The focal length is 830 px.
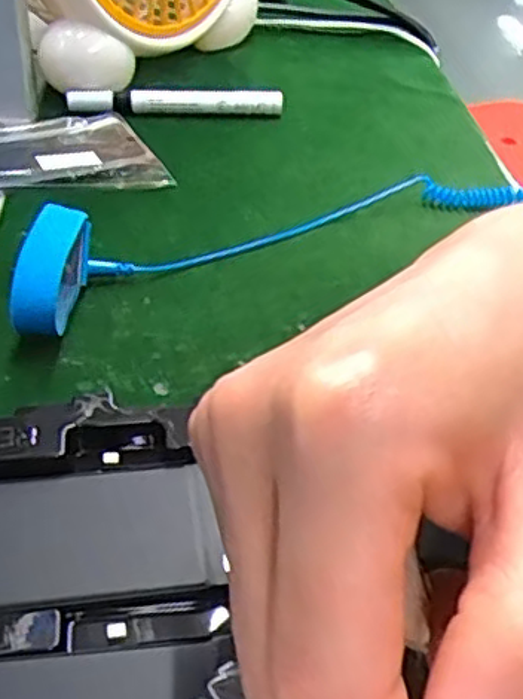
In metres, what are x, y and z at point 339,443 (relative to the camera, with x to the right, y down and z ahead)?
(0.012, 0.015, 0.129)

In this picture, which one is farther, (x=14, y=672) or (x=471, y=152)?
(x=471, y=152)

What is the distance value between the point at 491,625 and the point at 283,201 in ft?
1.197

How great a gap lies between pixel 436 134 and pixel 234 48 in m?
0.205

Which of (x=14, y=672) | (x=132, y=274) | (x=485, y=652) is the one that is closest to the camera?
(x=485, y=652)

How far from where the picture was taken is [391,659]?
0.128 m

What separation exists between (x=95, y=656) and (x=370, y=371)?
4.34 inches

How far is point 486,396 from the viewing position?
142 mm

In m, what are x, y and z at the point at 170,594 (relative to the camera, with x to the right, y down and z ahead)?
(-0.024, 0.063, 0.213)

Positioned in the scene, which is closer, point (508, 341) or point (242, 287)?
point (508, 341)

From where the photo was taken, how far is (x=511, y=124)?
4.128 feet

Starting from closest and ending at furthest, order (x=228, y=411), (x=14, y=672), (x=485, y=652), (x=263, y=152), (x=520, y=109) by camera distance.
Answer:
(x=485, y=652), (x=228, y=411), (x=14, y=672), (x=263, y=152), (x=520, y=109)

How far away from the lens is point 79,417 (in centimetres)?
25.1

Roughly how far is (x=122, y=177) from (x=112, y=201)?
23 millimetres

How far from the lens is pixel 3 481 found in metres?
0.239

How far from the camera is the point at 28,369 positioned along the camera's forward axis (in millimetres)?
341

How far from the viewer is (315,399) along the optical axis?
0.133m

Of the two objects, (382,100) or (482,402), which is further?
(382,100)

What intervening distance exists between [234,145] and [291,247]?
123mm

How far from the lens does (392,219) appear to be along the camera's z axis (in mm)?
462

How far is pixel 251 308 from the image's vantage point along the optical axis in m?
0.383

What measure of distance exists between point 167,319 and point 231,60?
1.102ft

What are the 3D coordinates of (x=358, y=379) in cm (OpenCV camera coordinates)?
(1.6, 0.5, 13.5)
